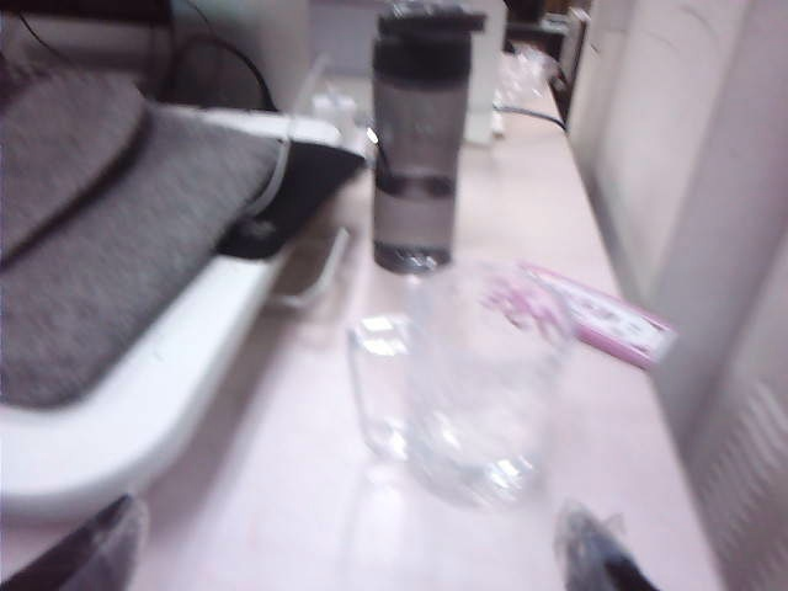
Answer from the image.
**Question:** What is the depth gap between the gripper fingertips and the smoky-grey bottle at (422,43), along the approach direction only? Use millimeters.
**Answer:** 334 mm

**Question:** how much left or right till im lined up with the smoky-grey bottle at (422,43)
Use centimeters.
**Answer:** right: 1.8 cm

